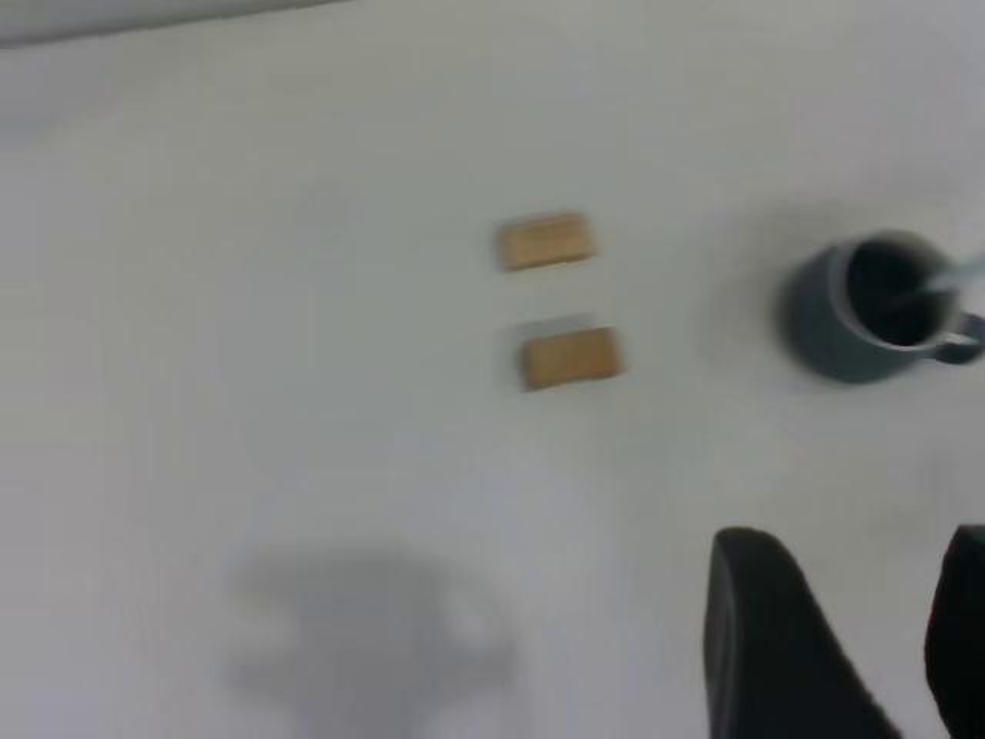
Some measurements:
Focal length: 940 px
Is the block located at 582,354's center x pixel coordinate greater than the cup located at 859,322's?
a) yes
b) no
b
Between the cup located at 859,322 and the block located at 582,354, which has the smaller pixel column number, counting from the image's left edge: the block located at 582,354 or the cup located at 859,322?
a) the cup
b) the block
b
